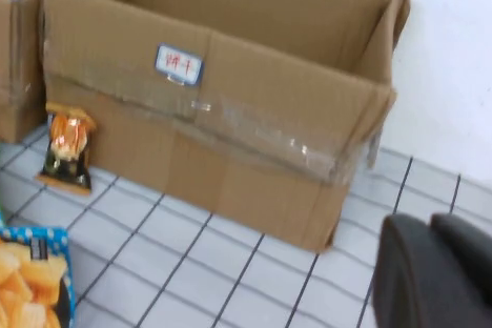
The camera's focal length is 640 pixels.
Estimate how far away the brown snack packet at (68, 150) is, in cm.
58.4
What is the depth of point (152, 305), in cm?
49.2
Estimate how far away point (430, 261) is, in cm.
9.6
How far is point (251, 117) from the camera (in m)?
0.48
